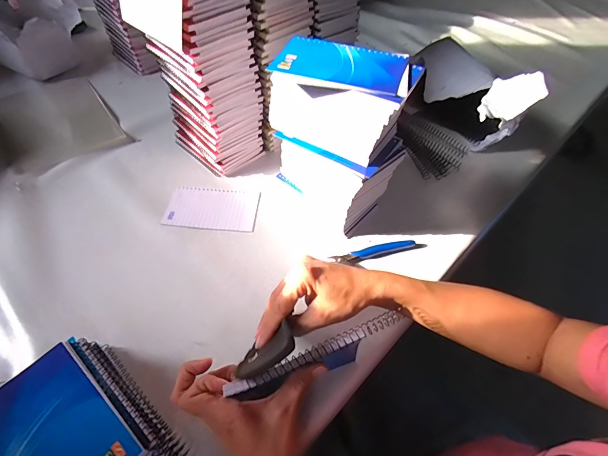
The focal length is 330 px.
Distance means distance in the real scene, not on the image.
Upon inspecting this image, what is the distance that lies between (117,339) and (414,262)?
0.381m

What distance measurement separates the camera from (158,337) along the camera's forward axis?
1.250 feet

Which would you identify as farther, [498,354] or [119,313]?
[119,313]

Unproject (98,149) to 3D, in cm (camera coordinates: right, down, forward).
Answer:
(-34.6, -13.3, 55.7)

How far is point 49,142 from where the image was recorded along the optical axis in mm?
567

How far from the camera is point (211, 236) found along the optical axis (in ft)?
1.523

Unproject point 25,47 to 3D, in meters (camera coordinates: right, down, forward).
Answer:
(-0.517, -0.335, 0.612)

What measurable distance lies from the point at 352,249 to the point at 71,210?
403 millimetres

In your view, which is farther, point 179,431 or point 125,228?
point 125,228

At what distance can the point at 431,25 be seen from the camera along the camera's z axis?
2.906 ft

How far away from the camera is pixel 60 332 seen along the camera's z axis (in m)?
0.373

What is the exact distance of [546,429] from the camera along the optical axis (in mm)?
422

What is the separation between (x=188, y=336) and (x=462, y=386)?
1.256 feet

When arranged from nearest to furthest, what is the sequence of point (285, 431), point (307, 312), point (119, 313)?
point (285, 431) → point (307, 312) → point (119, 313)

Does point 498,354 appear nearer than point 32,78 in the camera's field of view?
Yes

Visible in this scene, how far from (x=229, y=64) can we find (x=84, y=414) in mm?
406

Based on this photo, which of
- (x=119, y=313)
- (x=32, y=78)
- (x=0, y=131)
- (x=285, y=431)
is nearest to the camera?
(x=285, y=431)

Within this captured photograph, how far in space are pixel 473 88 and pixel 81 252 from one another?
63.9 cm

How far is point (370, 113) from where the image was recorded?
0.322 meters

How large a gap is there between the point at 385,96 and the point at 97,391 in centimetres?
36.6

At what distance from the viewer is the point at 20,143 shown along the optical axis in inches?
22.44

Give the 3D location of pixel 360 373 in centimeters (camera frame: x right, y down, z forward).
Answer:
(6.1, 15.7, 35.5)

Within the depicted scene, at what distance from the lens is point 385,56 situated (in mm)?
351
